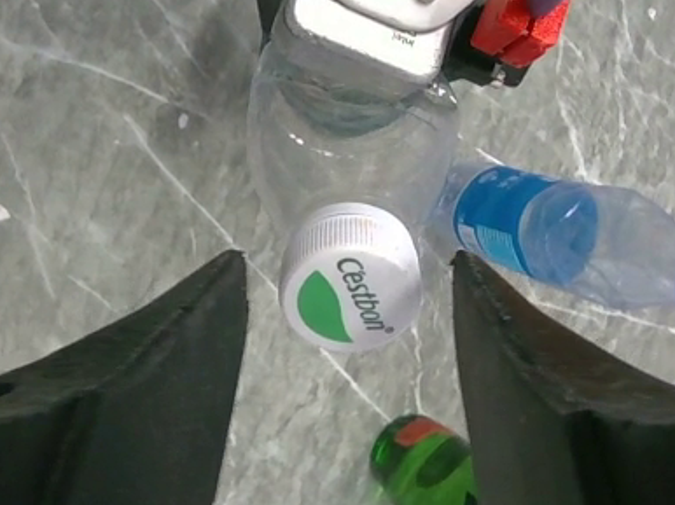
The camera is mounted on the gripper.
Tell me if the white bottle cap would slide into a 20 mm opening without touching the sides. (Y/N)
N
What's the 3D distance the blue-labelled bottle seen at 600,243 to the white bottle cap seen at 352,290, in millimeters?
About 239 mm
Ranking the green bottle seen at 418,458 and the white bottle cap by distance from the camera, which comes out farther?
The green bottle
